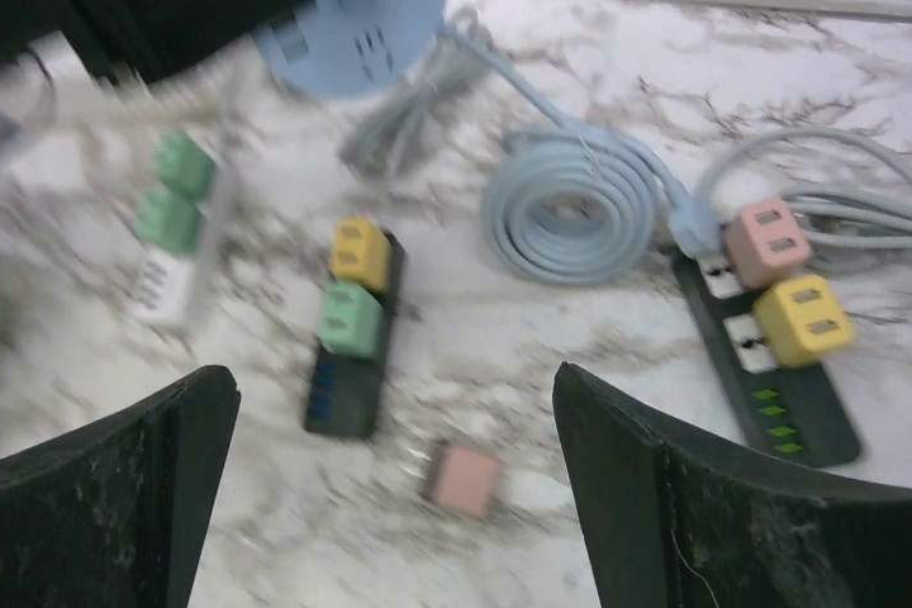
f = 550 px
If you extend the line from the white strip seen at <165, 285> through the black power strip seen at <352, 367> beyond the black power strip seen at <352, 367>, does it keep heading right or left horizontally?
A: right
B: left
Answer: A
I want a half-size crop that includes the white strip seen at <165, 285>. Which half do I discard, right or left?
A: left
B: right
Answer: B
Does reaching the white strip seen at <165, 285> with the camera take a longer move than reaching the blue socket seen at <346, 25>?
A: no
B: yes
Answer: B
